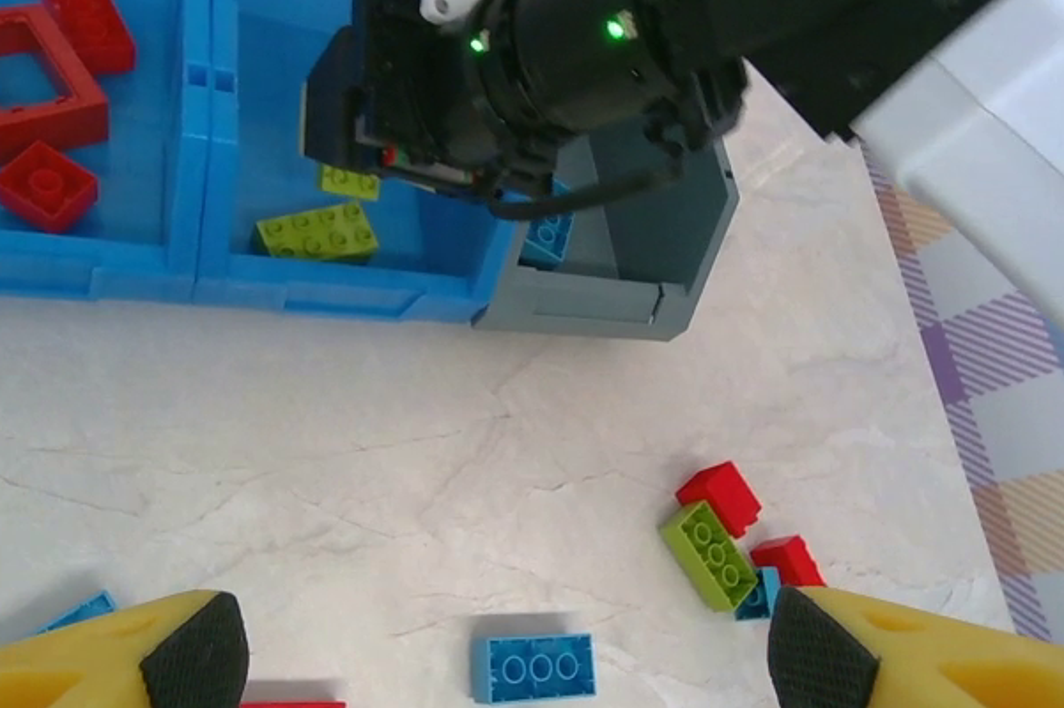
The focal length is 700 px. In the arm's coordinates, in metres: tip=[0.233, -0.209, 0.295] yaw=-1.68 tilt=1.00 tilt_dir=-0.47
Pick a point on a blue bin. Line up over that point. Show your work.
Blue bin: pixel (131, 250)
Where the gripper would land: (207, 677)
Gap right in the picture ≈ -0.069 m
Gap up in the picture ≈ 0.171 m
Picture right, in the arm's axes = (cos(yaw), sin(yaw)) = (cos(-1.68), sin(-1.68)) = (-0.109, -0.994)
Picture up, in the arm's axes = (-sin(yaw), cos(yaw)) = (0.994, -0.109)
Move = gap right * picture right + gap up * picture up = -0.069 * (-0.109, -0.994) + 0.171 * (0.994, -0.109) = (0.177, 0.050) m
Goal = tip + move = (0.233, -0.209) + (0.177, 0.050) = (0.410, -0.159) m
Length of the move = sqrt(0.177^2 + 0.050^2) = 0.184 m
Lined up before moving (within 0.02 m)? 0.184 >= 0.02, so no
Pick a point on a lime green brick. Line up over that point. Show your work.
Lime green brick: pixel (694, 533)
Where the gripper would land: (207, 677)
Gap right in the picture ≈ 0.272 m
Gap up in the picture ≈ 0.085 m
Picture right, in the arm's axes = (cos(yaw), sin(yaw)) = (cos(-1.68), sin(-1.68)) = (-0.109, -0.994)
Picture up, in the arm's axes = (-sin(yaw), cos(yaw)) = (0.994, -0.109)
Move = gap right * picture right + gap up * picture up = 0.272 * (-0.109, -0.994) + 0.085 * (0.994, -0.109) = (0.055, -0.280) m
Goal = tip + move = (0.233, -0.209) + (0.055, -0.280) = (0.288, -0.489) m
Length of the move = sqrt(0.055^2 + (-0.280)^2) = 0.285 m
Lined up before moving (within 0.02 m)? 0.285 >= 0.02, so no
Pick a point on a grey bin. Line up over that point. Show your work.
Grey bin: pixel (639, 259)
Where the gripper would land: (207, 677)
Gap right in the picture ≈ 0.240 m
Gap up in the picture ≈ 0.274 m
Picture right, in the arm's axes = (cos(yaw), sin(yaw)) = (cos(-1.68), sin(-1.68)) = (-0.109, -0.994)
Picture up, in the arm's axes = (-sin(yaw), cos(yaw)) = (0.994, -0.109)
Move = gap right * picture right + gap up * picture up = 0.240 * (-0.109, -0.994) + 0.274 * (0.994, -0.109) = (0.246, -0.268) m
Goal = tip + move = (0.233, -0.209) + (0.246, -0.268) = (0.479, -0.477) m
Length of the move = sqrt(0.246^2 + (-0.268)^2) = 0.364 m
Lined up before moving (within 0.02 m)? 0.364 >= 0.02, so no
